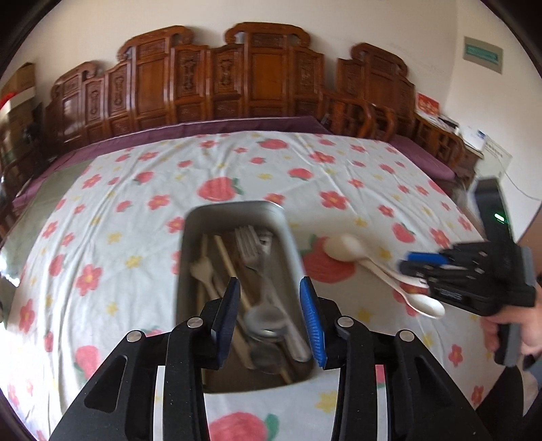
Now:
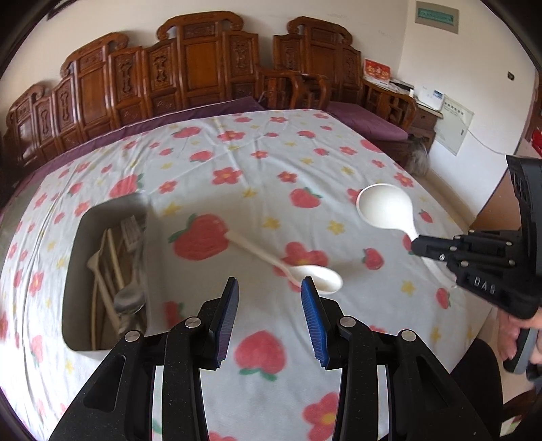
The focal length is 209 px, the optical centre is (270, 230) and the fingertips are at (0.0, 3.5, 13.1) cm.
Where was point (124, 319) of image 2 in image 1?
[253, 345]
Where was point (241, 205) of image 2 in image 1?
[357, 233]
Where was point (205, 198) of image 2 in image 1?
[319, 220]
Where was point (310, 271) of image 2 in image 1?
[421, 299]
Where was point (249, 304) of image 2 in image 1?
[381, 327]
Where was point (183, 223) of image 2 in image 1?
[304, 243]
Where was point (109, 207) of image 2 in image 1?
[223, 211]
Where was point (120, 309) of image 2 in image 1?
[260, 335]
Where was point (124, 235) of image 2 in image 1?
[240, 246]
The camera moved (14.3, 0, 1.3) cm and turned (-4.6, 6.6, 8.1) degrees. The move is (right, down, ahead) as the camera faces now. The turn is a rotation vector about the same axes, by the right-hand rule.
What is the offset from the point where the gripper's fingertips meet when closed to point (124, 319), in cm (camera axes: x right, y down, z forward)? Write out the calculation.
In image 1: (253, 345)
Lens distortion: too large to triangulate
Estimated depth ~ 17.9 cm
Right of the camera ~ -16.7 cm
Down from the camera ~ 10.1 cm
Offset = (right, down, depth) - fingertips = (-16.7, 10.1, 17.9) - (0.0, 3.5, 13.1) = (-16.7, 6.6, 4.8) cm
Between the fingers? no
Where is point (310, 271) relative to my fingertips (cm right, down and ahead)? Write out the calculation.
In image 1: (421, 299)
Lens distortion: too large to triangulate
Estimated depth ~ 23.6 cm
Right of the camera = (x - centre x) * depth / focal length = (310 - 270) * 23.6 / 209 = 4.5 cm
Down from the camera = (y - centre y) * depth / focal length = (271 - 230) * 23.6 / 209 = 4.6 cm
Offset = (right, down, depth) - fingertips = (4.5, 4.6, 23.6) - (0.0, 3.5, 13.1) = (4.5, 1.1, 10.5) cm
Between the fingers? no
